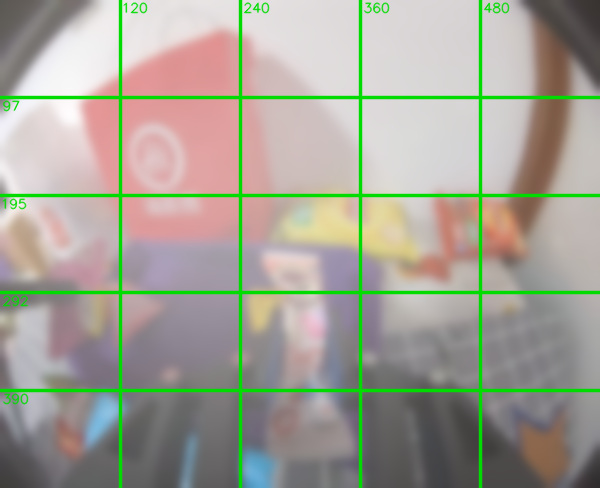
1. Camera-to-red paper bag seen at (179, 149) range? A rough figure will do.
20 centimeters
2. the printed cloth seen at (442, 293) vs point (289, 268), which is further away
the printed cloth seen at (442, 293)
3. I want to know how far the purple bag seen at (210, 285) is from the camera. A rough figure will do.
26 centimeters
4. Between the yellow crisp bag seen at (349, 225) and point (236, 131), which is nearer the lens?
point (236, 131)
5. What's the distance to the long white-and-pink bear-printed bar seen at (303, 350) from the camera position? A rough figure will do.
10 centimeters
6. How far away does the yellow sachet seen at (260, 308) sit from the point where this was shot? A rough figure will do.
20 centimeters
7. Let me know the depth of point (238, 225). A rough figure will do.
26 centimeters
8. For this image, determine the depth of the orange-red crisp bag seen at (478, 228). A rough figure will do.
28 centimeters
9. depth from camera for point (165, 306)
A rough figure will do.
23 centimeters
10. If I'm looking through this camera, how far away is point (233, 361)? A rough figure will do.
8 centimeters
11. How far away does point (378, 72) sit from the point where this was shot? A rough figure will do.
22 centimeters
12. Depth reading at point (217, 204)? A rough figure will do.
24 centimeters
